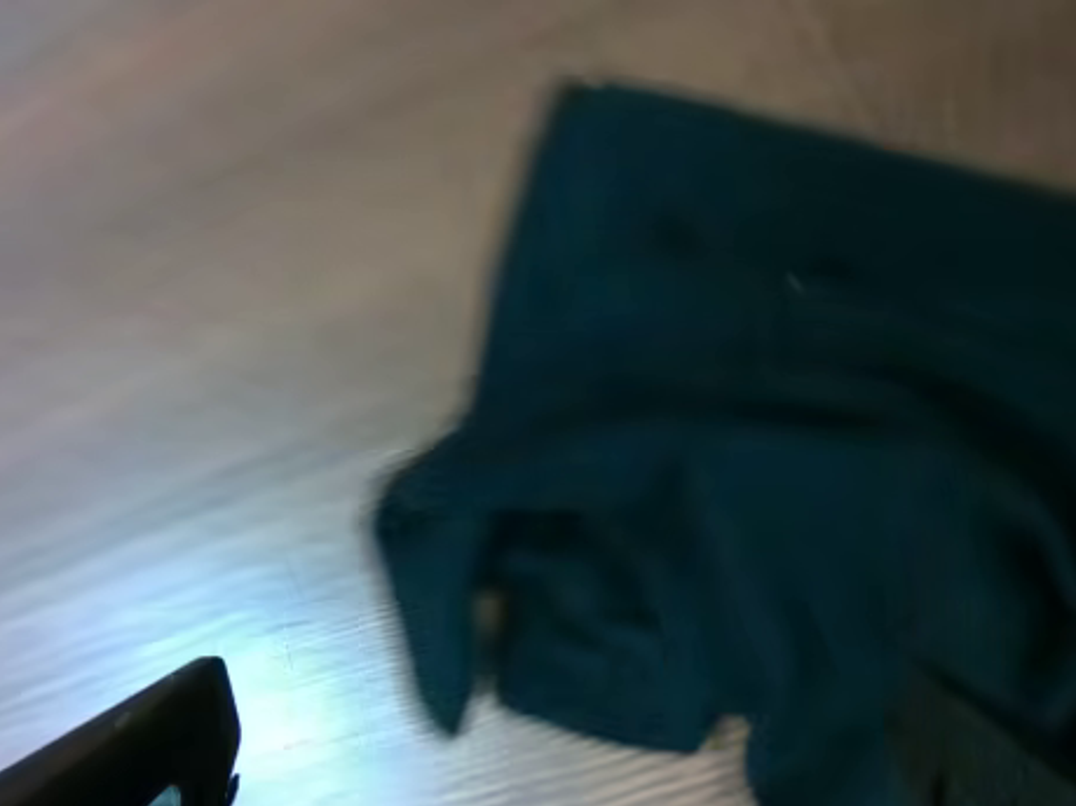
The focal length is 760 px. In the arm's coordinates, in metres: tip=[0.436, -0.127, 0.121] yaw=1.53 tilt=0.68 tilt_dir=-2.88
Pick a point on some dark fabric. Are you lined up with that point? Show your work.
Dark fabric: pixel (899, 422)
Where the gripper would land if lowered straight down: (681, 638)
Offset right in the picture ≈ 0.062 m
Offset up in the picture ≈ 0.058 m
Picture right, in the arm's axes = (cos(yaw), sin(yaw)) = (cos(1.53), sin(1.53)) = (0.041, 0.999)
Picture up, in the arm's axes = (-sin(yaw), cos(yaw)) = (-0.999, 0.041)
Move = offset right · picture right + offset up · picture up = 0.062 · (0.041, 0.999) + 0.058 · (-0.999, 0.041) = (-0.055, 0.064) m
Goal = tip + move = (0.436, -0.127) + (-0.055, 0.064) = (0.381, -0.063) m
Length of the move = √((-0.055)² + 0.064²) = 0.084 m
Lined up (within 0.02 m)? 0.084 ≥ 0.02, so no
